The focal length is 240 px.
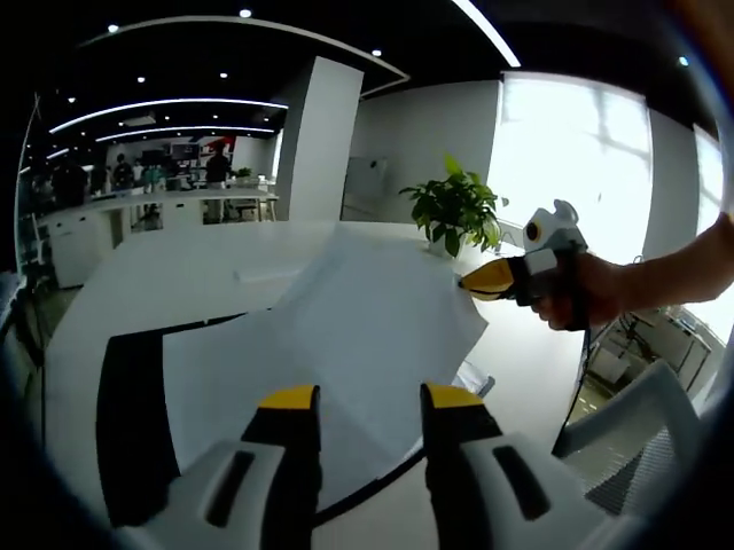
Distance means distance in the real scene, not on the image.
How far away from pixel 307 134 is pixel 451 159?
2.216 metres

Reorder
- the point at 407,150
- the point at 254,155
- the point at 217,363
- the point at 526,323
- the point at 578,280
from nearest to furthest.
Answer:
1. the point at 578,280
2. the point at 217,363
3. the point at 526,323
4. the point at 407,150
5. the point at 254,155

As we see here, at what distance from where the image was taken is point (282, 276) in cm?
50.9

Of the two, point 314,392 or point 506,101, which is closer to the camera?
point 314,392

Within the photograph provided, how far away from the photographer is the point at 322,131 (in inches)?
98.39

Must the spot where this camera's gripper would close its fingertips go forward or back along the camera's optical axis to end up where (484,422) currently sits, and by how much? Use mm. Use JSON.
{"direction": "back", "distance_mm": 46}

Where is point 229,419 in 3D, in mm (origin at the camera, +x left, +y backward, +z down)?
(137, -176, 142)

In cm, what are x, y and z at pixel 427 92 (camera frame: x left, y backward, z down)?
(-78.8, -258.0, -254.4)

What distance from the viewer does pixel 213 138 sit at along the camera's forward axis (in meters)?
4.691

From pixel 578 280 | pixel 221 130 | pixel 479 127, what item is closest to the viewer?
pixel 578 280

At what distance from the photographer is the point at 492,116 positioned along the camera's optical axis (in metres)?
2.020

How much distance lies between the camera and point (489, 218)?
80.3cm

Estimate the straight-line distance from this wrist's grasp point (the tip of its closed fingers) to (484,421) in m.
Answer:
0.060

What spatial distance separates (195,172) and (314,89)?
311.3 centimetres

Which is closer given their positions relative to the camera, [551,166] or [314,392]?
[314,392]

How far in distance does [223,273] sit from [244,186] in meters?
4.369

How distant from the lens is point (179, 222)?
1667mm

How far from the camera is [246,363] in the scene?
0.819 ft

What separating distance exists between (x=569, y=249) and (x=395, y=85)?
398.8 centimetres

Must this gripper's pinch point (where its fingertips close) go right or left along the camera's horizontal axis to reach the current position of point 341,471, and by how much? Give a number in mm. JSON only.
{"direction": "left", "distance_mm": 28}

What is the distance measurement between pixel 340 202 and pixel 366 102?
209.3cm

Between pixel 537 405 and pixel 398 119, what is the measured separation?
3708mm

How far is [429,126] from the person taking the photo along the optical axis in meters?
2.659

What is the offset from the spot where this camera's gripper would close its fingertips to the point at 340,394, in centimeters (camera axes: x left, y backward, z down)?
(3.6, -11.7, 6.8)

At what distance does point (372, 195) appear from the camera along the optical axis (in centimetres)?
333.0

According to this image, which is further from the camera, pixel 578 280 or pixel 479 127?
pixel 479 127

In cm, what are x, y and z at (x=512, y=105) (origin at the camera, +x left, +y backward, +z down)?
(-156.1, -182.6, -186.8)
